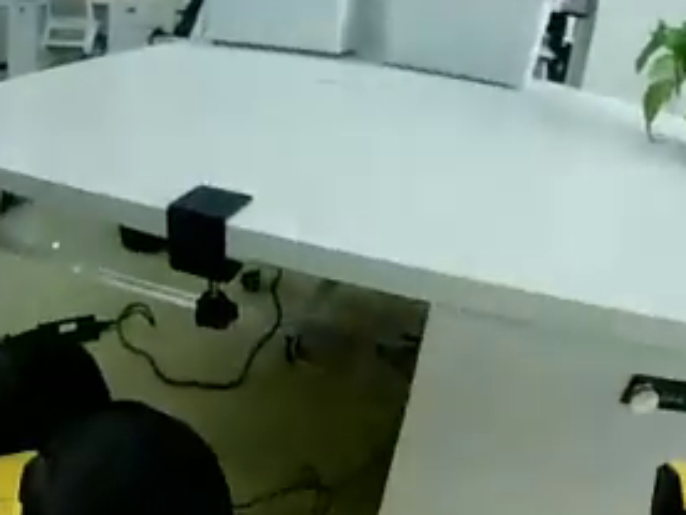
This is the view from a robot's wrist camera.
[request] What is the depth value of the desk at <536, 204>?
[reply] 0.470 m
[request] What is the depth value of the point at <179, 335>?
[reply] 1.382 m
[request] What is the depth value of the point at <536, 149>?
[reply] 0.646 m
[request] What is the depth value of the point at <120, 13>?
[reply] 3.022 m
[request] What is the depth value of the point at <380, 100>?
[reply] 0.800 m
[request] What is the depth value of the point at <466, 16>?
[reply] 1.023 m
